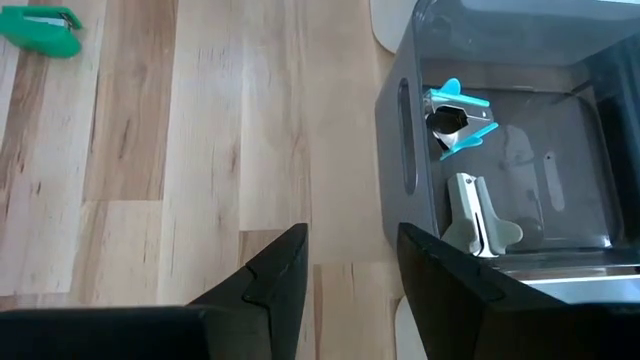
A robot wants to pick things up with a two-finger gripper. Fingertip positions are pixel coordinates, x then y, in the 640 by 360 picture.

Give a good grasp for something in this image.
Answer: [[465, 269], [472, 167]]

